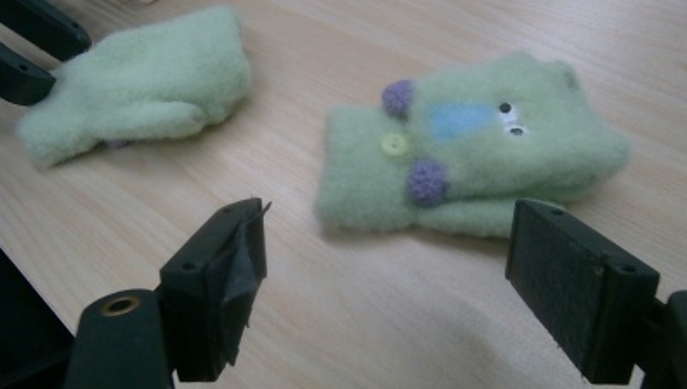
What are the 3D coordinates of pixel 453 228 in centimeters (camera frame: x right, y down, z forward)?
(4.0, 1.2, 13.7)

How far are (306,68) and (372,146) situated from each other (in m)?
0.079

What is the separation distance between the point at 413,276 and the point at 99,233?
134 millimetres

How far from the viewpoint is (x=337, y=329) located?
13.1 centimetres

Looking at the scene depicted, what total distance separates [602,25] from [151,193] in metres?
0.242

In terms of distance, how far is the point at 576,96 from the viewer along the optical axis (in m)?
0.146

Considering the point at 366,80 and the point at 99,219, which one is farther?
the point at 366,80

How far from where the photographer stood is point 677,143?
154 mm

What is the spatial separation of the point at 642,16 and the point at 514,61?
0.344 feet

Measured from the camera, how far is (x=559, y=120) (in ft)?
0.443

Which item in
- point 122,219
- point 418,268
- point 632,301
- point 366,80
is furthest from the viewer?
point 366,80

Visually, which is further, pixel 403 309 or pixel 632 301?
pixel 403 309

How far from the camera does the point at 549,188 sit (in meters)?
0.129

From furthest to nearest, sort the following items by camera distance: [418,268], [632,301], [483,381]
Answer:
1. [418,268]
2. [483,381]
3. [632,301]

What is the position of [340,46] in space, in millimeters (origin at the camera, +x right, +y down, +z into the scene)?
(-1, -82, 209)

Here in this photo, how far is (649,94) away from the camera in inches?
6.66

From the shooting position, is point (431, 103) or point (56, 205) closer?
point (431, 103)

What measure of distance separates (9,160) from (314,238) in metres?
0.166

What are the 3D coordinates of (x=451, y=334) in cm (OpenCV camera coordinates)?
(3.6, 4.7, 12.5)

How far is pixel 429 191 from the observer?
0.134m

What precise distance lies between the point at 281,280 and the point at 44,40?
18.6cm

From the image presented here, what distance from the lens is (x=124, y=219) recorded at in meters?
0.166

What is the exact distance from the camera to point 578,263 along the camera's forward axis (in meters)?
0.070
